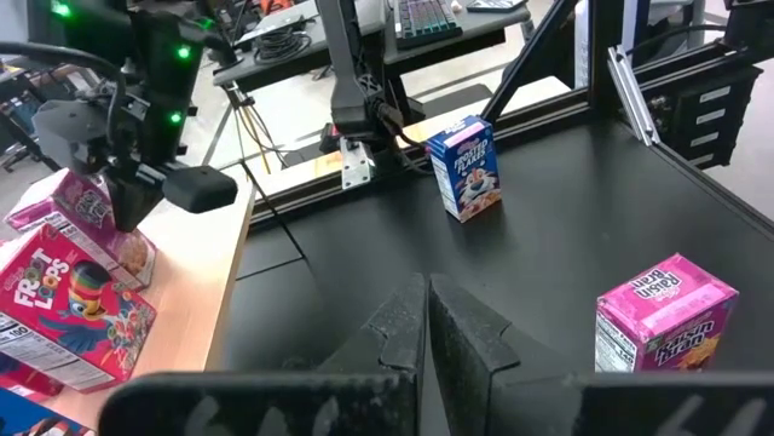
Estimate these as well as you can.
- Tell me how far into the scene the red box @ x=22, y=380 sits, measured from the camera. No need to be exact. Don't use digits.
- Twelve inches.
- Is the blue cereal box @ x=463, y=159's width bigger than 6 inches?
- No.
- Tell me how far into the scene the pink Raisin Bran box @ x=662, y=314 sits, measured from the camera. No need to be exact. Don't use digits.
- Ten inches.
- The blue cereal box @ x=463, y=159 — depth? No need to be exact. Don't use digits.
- Nineteen inches.
